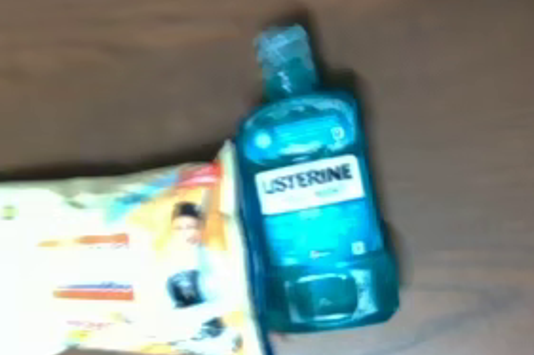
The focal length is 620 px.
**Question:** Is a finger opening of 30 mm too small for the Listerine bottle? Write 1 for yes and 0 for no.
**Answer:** 1

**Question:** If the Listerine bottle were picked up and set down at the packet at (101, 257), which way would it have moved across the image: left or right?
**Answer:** left

